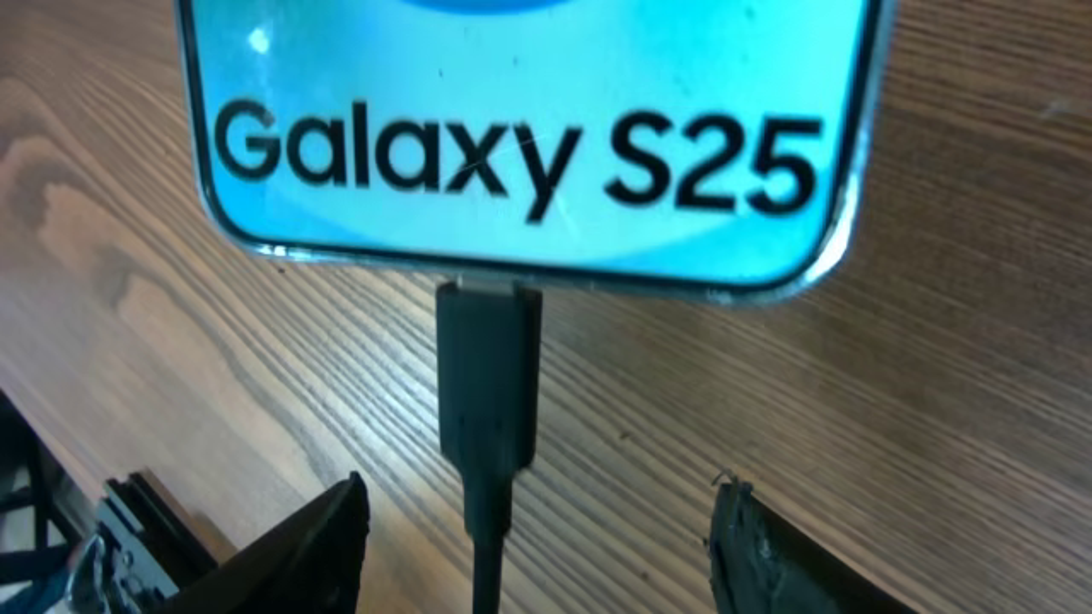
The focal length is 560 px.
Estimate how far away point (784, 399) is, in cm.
18.2
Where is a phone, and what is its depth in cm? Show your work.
Position in the image: (598, 144)
Edge pixels: (195, 151), (865, 151)
Size in pixels = 865 − 195 = 670 px
Real size ≈ 6.9 cm
Depth = focal length × real size ÷ size in pixels = 560 × 6.9 ÷ 670 = 5.8 cm
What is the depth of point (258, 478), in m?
0.305
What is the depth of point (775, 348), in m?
0.183
